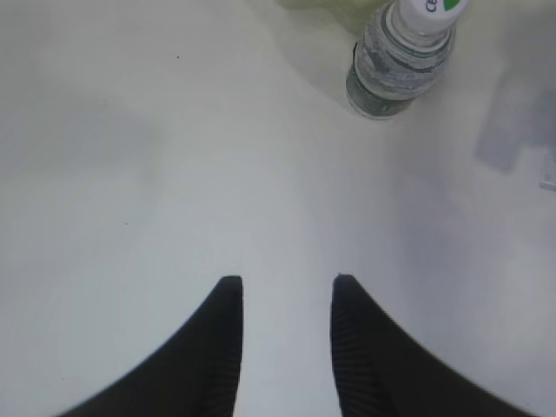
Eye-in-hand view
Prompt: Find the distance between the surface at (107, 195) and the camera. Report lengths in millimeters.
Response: around 406 millimeters

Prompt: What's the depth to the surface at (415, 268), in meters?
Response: around 0.380 meters

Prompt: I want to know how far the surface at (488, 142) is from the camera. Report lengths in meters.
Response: around 0.378 meters

